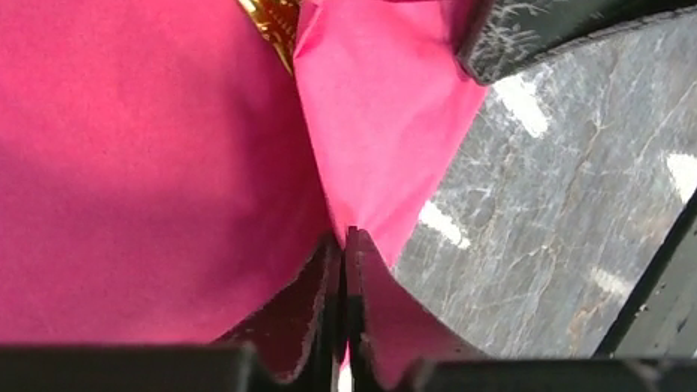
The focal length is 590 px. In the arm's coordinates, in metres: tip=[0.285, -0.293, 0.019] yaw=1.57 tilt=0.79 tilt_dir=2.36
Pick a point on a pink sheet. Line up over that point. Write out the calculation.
Pink sheet: at (93, 168)
Spot straight below the gripper: (321, 229)
Offset right in the image: about -0.054 m
Offset up in the image: about 0.029 m
Image right, in the arm's axes = (cos(yaw), sin(yaw)) = (cos(1.57), sin(1.57)) = (0.001, 1.000)
Image up, in the arm's axes = (-sin(yaw), cos(yaw)) = (-1.000, 0.001)
Move = offset right * image right + offset up * image up = -0.054 * (0.001, 1.000) + 0.029 * (-1.000, 0.001) = (-0.029, -0.054) m
Goal = tip + move = (0.285, -0.293) + (-0.029, -0.054) = (0.256, -0.347) m
Distance to move = sqrt((-0.029)^2 + (-0.054)^2) = 0.061 m
Already lined up (within 0.02 m)? 0.061 >= 0.02, so no
